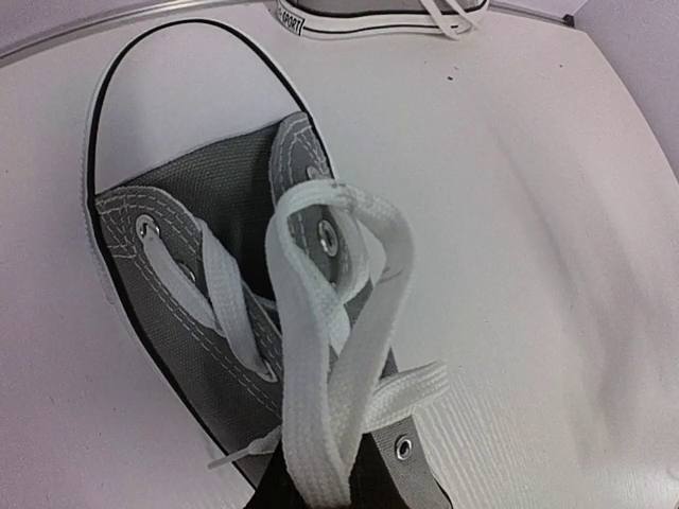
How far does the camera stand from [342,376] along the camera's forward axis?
0.267 feet

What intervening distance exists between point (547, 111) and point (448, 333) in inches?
10.76

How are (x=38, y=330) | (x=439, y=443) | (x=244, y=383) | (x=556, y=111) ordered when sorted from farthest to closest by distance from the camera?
(x=556, y=111)
(x=439, y=443)
(x=38, y=330)
(x=244, y=383)

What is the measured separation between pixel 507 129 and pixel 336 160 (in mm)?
171

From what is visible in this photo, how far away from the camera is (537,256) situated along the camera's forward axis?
24.4 cm

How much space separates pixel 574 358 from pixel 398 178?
0.196 m

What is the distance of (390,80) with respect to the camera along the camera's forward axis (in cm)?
25.4

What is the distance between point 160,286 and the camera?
0.114m

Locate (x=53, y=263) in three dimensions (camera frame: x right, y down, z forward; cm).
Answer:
(-14.5, 0.8, 15.2)

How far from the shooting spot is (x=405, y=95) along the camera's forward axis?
253mm

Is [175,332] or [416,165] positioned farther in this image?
[416,165]

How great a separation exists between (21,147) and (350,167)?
0.212 m

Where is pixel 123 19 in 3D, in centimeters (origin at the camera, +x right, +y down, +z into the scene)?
(-16.1, -17.8, 21.1)

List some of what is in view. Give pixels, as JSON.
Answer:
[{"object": "grey canvas", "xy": [208, 212]}]

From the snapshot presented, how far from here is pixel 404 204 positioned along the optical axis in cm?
22.1

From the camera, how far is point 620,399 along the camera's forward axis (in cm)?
23.3

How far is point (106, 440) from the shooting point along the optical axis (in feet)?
0.440
